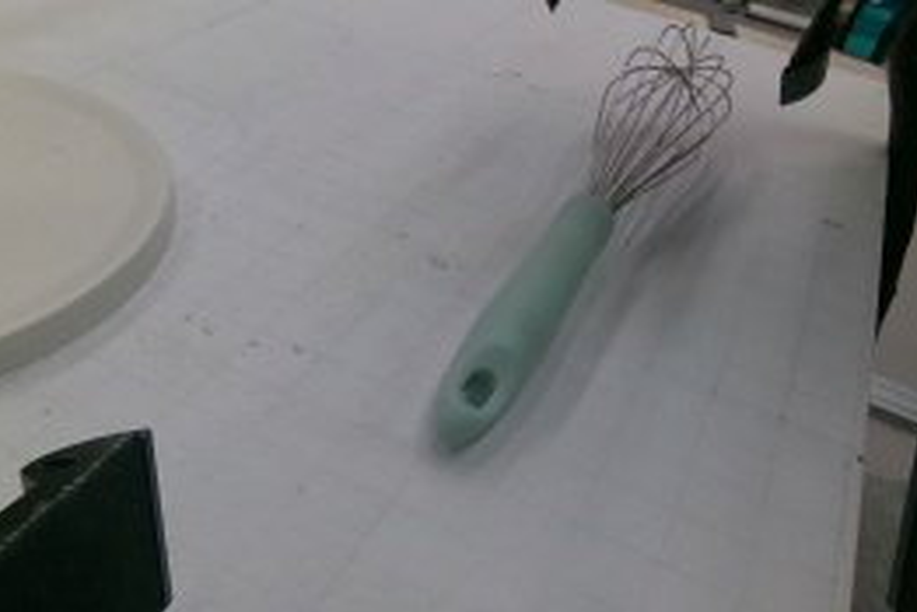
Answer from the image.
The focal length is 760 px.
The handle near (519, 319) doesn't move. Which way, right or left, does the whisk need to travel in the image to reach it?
left

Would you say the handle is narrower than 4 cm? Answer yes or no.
Yes.

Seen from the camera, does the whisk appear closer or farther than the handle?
farther

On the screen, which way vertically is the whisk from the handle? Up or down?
up

